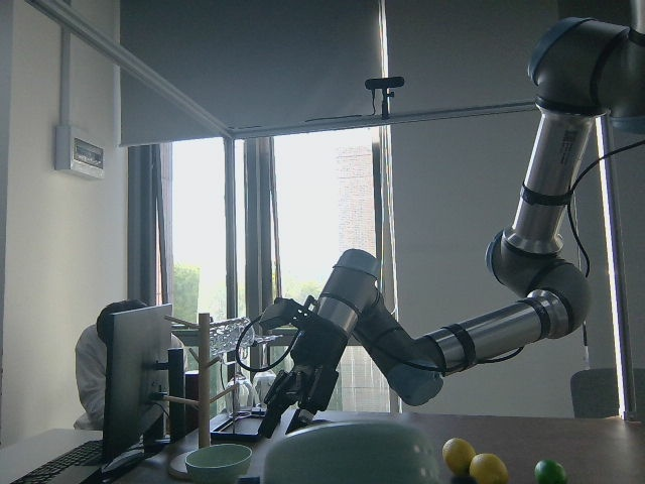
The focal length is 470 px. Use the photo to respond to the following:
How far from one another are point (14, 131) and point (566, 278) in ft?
7.98

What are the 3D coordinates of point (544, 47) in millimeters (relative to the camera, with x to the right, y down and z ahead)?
(337, -300, 712)

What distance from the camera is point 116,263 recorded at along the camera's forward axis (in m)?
2.93

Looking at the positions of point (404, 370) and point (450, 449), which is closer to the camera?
point (404, 370)

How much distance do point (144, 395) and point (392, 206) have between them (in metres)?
1.74

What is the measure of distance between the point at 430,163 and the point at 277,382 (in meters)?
2.04

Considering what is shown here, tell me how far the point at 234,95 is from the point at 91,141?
864 mm

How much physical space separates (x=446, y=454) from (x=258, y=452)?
0.44 meters

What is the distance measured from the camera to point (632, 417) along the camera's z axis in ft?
4.12

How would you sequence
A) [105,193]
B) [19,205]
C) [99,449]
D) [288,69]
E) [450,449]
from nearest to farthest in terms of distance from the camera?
[450,449], [99,449], [19,205], [288,69], [105,193]

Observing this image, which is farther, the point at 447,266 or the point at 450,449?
the point at 447,266

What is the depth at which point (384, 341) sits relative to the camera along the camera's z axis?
0.75m

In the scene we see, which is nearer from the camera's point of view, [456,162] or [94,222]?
[456,162]

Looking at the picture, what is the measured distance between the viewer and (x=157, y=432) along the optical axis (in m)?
1.33

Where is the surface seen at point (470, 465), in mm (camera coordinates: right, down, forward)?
(286, 429, 911)

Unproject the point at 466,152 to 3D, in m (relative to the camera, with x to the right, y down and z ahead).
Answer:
(0.769, -0.495, 2.522)

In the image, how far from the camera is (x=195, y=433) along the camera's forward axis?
1.28 meters

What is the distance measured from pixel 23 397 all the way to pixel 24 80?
1533 mm

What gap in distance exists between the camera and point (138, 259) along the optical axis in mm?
3051

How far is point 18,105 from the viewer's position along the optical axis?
2.25 metres

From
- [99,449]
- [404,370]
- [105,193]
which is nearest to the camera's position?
[404,370]

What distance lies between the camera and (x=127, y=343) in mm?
1093

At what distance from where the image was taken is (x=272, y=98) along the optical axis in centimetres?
269.2
